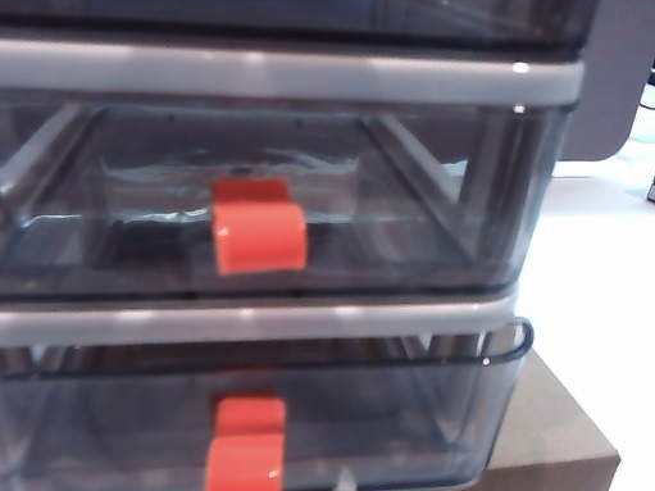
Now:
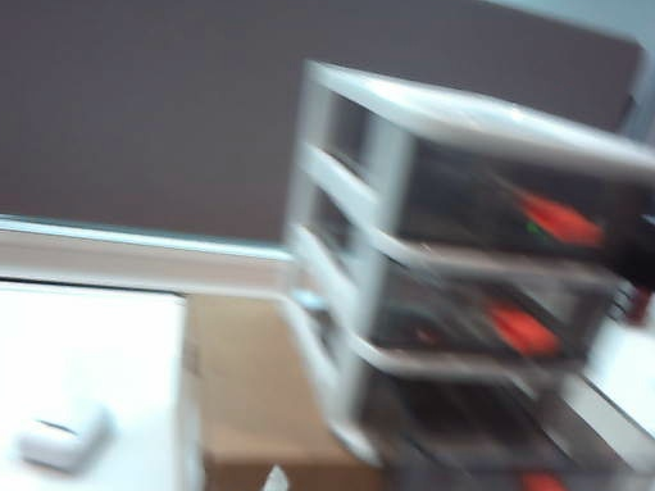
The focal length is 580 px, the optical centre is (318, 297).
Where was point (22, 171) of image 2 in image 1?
out of view
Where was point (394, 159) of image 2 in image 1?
out of view
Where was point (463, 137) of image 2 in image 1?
out of view
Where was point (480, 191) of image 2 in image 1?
out of view
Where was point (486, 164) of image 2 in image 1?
out of view
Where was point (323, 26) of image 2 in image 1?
out of view
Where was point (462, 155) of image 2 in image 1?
out of view
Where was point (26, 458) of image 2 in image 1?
out of view
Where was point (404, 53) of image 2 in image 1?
out of view
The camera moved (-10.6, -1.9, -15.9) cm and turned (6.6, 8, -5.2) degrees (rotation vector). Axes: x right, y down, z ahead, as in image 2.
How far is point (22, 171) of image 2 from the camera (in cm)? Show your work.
Same point in image 1: out of view, so can't triangulate
Depth ≈ 62.3 cm
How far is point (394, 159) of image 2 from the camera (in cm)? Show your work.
Same point in image 1: out of view, so can't triangulate
Depth ≈ 24.2 cm
